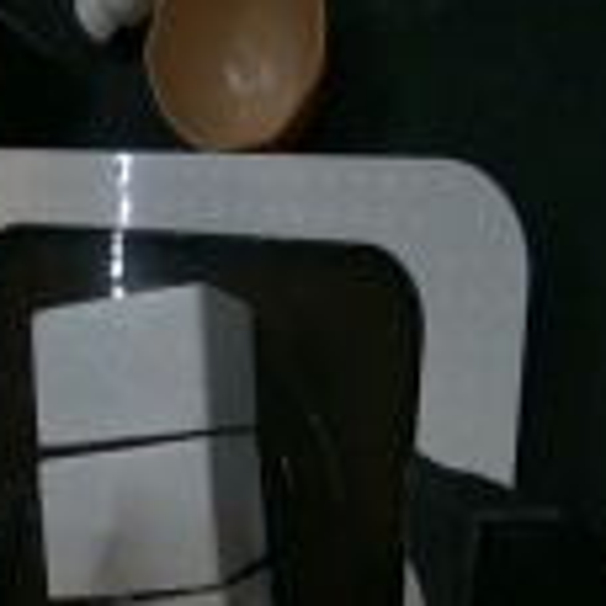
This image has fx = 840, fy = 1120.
Input: Is pixel (x=390, y=87) out past 330 millimetres from the camera? Answer yes or no.
Output: no
Input: what depth is pixel (x=587, y=321) at
A rough figure will do. Don't use digits.
Output: one hundred ninety-two millimetres
Input: What's the depth to pixel (x=390, y=7)? A rough figure will do. Don't use digits.
Output: two hundred nine millimetres
